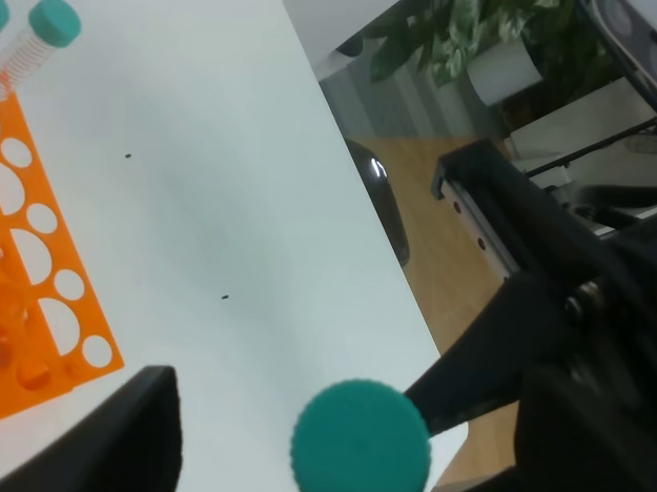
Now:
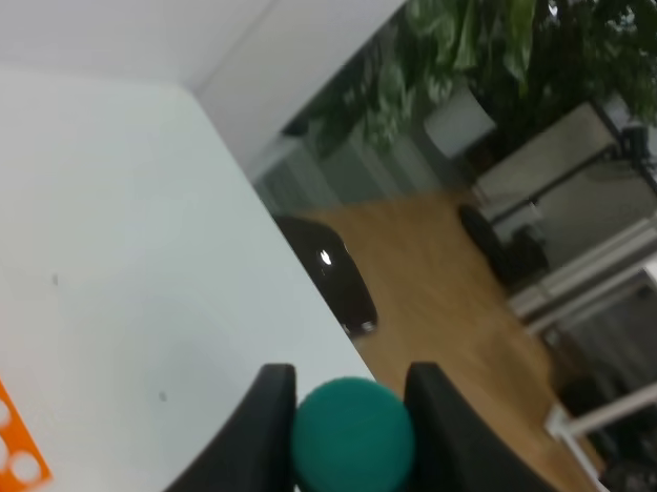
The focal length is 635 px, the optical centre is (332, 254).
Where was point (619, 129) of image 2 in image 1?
out of view
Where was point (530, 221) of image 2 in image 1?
[557, 183]
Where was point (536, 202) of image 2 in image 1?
[568, 165]
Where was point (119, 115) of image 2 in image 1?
out of view
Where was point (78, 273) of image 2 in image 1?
[147, 155]
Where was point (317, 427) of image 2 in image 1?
moved
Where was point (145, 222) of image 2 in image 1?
[216, 112]
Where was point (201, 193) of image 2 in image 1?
[271, 92]
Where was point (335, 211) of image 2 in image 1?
[367, 142]
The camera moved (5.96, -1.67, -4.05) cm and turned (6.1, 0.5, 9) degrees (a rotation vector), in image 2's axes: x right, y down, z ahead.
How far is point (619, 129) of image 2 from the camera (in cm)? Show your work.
Same point in image 1: out of view, so can't triangulate
Depth ~ 383.8 cm
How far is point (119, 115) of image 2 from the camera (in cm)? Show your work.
Same point in image 1: out of view, so can't triangulate
Depth ~ 69.0 cm
